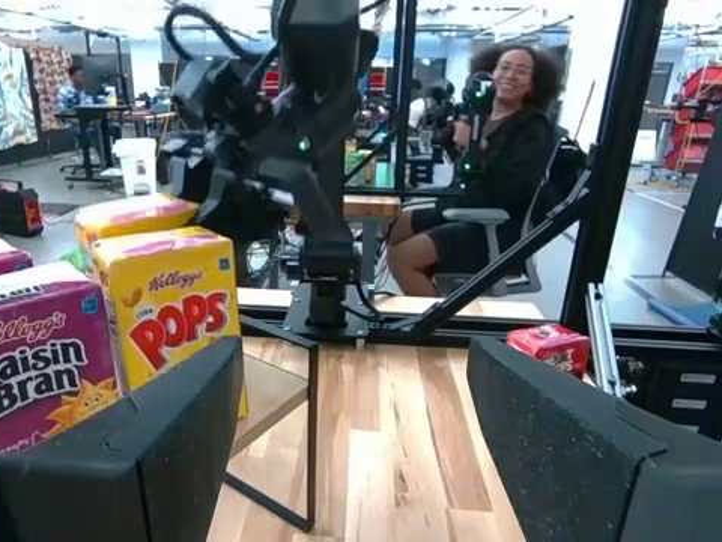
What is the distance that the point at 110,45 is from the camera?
445.0 centimetres

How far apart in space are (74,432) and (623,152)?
719 mm

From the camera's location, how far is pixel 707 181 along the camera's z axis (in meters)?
3.54

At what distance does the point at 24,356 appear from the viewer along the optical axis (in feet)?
0.65

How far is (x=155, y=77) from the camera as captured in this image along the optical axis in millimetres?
4649

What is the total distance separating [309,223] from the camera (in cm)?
32.2

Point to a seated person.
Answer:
(494, 166)

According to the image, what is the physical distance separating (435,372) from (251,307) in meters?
0.32

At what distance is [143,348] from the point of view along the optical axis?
264 millimetres

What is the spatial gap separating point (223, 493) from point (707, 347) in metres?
0.70

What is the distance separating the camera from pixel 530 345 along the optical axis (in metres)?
0.50

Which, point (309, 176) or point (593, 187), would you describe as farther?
point (593, 187)

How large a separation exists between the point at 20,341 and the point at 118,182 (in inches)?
208.89

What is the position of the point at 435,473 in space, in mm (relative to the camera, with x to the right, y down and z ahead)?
(73, 203, 493)

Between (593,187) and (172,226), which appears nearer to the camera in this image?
(172,226)

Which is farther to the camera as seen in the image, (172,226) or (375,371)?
(375,371)

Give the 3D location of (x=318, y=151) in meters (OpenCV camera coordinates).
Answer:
(-0.035, -0.094, 0.382)

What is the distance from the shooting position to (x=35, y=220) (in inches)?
137.85
